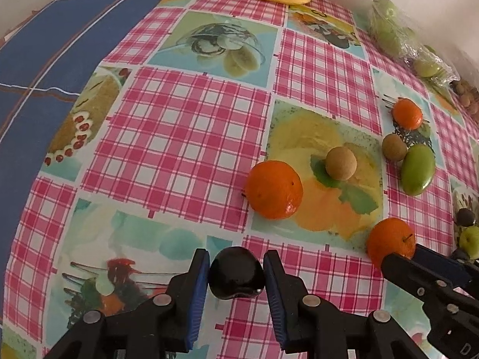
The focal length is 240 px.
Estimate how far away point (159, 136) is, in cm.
16.6
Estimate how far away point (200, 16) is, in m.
0.224
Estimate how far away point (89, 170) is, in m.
0.150
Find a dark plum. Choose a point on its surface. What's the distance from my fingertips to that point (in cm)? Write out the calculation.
Where the fingertips would meet: pixel (233, 254), depth ≈ 13.1 cm
Dark plum: pixel (236, 277), depth ≈ 10.4 cm
Forward = object depth - fingertip depth = 10.4 - 13.1 = -2.7 cm
Right of the fingertips ≈ 0.2 cm
Down from the fingertips ≈ 0.4 cm
Straight-line distance = √(forward² + right² + down²) = √((-2.7)² + 0.2² + 0.4²) = 2.7 cm
